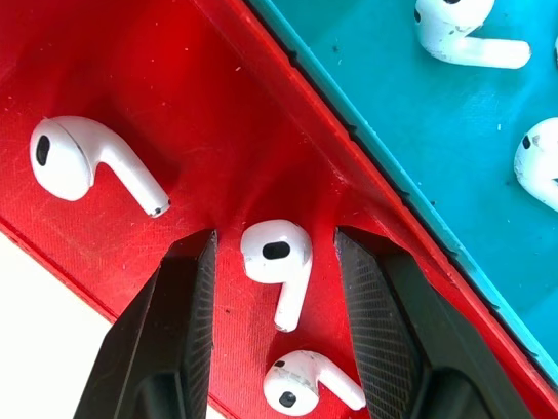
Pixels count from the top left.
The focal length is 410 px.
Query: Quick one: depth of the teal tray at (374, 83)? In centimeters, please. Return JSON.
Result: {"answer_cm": 11.0}
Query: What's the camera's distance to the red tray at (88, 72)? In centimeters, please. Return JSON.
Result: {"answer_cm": 9.8}
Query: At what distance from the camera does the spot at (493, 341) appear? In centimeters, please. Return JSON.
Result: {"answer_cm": 10.2}
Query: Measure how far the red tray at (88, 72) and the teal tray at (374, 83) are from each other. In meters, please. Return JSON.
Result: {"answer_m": 0.075}
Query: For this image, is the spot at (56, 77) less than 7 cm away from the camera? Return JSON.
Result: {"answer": false}
